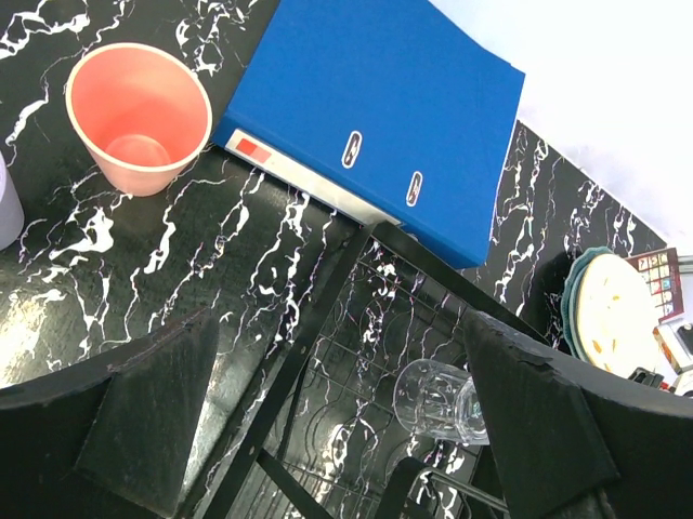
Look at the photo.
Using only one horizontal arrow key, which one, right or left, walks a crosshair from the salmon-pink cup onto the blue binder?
right
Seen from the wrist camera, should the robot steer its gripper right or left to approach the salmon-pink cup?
left
